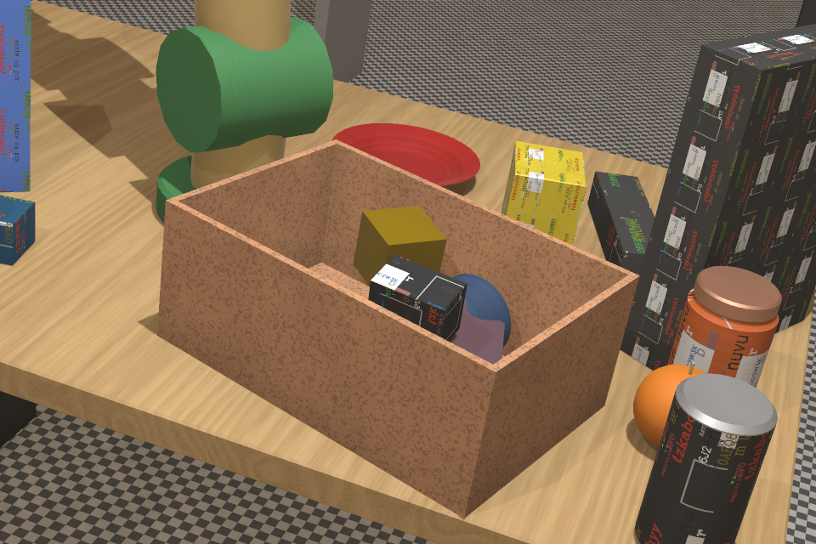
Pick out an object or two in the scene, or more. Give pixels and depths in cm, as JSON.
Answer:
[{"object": "box", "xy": [420, 296], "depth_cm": 89.9}, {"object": "can", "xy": [706, 462], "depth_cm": 79.6}]

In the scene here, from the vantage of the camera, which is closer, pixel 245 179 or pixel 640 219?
pixel 245 179

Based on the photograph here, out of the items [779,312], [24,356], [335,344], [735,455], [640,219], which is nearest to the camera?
[735,455]

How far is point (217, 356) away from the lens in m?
0.962

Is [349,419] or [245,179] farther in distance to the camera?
[245,179]

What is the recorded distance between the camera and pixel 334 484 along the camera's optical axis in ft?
2.894

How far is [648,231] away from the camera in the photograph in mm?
1213

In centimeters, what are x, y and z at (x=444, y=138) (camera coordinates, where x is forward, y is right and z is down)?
(139.3, 4.0, -14.8)

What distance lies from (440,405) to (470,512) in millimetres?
83

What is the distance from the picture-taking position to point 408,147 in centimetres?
138.9

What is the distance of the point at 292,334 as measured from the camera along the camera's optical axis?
2.963 ft

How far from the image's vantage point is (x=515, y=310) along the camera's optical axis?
1022 millimetres

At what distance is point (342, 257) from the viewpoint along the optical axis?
112.0cm

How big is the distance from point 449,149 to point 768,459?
547mm

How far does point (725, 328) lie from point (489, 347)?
17.9 cm

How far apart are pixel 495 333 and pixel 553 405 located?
9.1 cm

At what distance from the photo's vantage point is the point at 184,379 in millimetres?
951

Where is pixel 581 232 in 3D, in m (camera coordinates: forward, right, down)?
(1.281, 0.177, -0.040)
